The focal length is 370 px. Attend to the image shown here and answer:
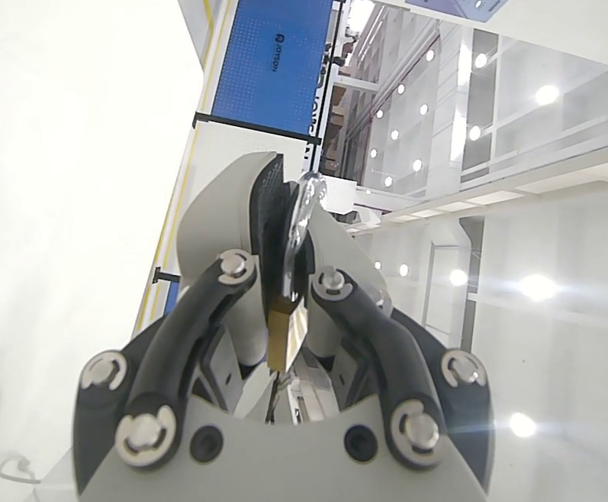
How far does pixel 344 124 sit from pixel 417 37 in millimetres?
2752

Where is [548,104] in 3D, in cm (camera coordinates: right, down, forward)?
(340.7, -200.4, 480.3)

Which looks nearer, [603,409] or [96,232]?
[96,232]

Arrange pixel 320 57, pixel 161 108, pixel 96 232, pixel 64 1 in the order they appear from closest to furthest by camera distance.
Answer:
pixel 64 1 → pixel 96 232 → pixel 161 108 → pixel 320 57

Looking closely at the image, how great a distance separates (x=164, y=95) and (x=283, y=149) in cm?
286.9

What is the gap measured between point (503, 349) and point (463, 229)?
2136 millimetres

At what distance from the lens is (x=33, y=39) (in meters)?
0.199

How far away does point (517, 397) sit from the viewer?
5.601 metres

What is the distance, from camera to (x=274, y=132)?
3.206m

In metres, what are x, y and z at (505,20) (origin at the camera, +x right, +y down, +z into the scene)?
(1.934, -2.168, 3.155)

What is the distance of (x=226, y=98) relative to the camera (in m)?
3.140

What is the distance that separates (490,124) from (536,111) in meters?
0.779

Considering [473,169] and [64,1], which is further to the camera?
[473,169]

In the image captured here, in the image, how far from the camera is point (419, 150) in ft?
24.922

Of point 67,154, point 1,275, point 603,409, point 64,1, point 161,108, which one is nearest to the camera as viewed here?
point 64,1

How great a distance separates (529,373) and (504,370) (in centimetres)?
40.2

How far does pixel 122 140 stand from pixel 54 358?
0.767 feet

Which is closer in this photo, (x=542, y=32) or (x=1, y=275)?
(x=1, y=275)

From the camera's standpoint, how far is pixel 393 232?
867.5 cm

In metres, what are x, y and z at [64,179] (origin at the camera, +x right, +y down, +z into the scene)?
(-0.197, -0.057, 0.285)

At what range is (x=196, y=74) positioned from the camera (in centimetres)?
57.1

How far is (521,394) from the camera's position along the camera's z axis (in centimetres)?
556.5

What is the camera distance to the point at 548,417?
17.019 ft
